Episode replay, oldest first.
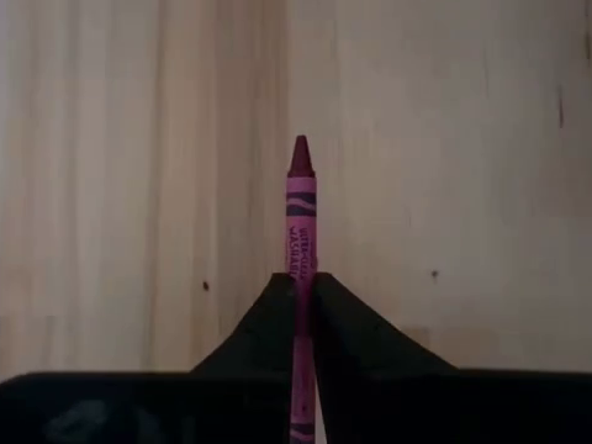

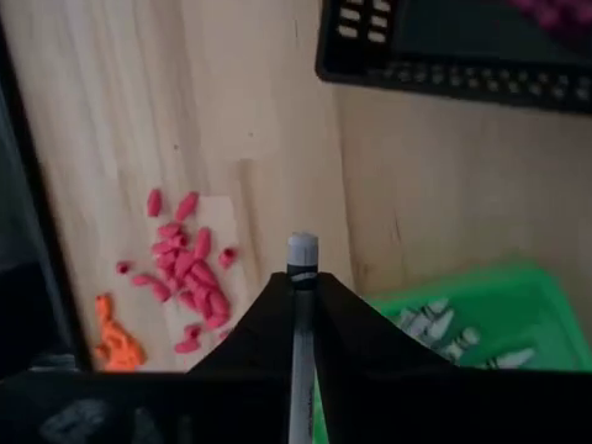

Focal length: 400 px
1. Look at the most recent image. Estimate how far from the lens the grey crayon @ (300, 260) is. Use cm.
10.2 cm
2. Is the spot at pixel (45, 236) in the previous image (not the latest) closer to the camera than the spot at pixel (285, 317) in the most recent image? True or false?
false
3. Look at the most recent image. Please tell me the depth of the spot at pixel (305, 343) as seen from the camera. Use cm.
9.7 cm
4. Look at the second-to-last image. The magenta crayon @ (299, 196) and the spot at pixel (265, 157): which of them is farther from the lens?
the spot at pixel (265, 157)
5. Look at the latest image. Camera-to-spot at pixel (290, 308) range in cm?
8.2 cm
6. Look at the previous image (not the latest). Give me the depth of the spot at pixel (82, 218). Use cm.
14.6 cm
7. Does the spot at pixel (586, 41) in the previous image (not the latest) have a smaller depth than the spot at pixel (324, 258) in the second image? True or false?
true
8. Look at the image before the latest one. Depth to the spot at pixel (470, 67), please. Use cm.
14.3 cm
